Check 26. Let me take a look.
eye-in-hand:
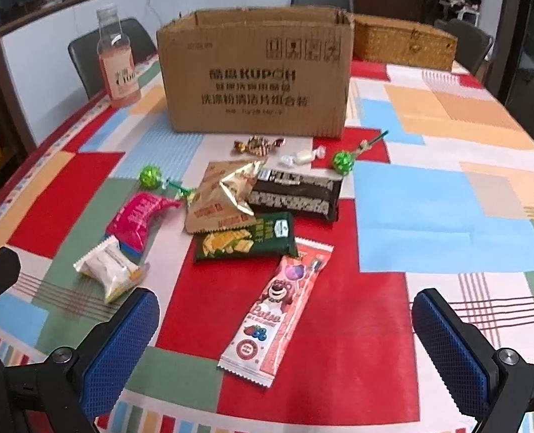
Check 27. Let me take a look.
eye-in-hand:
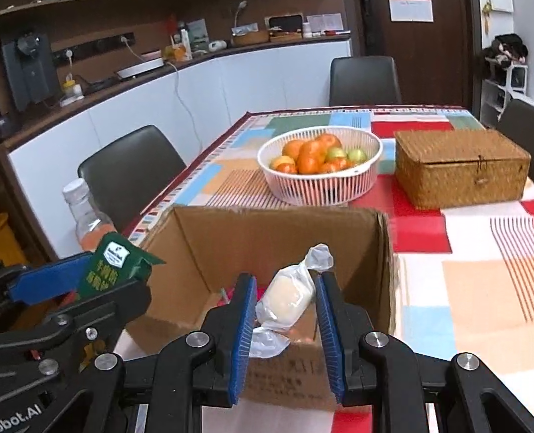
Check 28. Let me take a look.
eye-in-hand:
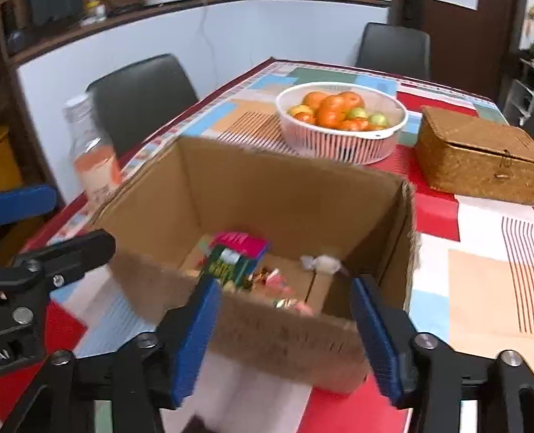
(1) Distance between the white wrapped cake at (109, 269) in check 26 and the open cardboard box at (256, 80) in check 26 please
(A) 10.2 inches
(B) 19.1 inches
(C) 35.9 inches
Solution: A
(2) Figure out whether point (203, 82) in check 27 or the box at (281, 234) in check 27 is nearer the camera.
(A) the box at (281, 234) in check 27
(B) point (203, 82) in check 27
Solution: A
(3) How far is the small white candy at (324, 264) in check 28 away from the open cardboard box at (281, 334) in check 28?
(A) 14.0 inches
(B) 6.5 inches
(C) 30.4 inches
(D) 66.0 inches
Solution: B
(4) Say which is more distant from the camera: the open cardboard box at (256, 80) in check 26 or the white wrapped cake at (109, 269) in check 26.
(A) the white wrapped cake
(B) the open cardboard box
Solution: B
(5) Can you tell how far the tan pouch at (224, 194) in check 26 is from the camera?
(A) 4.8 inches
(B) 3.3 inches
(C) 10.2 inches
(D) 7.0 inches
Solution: C
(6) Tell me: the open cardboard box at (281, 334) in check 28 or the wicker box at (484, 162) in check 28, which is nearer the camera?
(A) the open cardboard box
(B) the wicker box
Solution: A
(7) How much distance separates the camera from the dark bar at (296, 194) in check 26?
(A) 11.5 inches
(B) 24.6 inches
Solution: A
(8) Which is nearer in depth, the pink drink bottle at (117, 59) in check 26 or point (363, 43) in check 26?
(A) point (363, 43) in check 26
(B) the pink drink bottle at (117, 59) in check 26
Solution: B
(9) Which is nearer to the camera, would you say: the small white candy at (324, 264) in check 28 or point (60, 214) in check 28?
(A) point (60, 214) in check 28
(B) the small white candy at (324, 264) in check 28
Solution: B
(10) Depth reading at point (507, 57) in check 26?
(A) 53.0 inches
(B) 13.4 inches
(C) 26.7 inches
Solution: A
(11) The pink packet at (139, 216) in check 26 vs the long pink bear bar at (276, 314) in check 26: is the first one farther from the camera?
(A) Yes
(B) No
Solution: A
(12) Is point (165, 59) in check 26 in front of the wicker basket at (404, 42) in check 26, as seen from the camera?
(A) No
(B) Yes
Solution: B
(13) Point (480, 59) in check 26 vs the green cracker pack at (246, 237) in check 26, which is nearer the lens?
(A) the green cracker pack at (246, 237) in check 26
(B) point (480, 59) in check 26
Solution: A
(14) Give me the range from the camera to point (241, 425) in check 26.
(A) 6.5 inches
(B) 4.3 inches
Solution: A
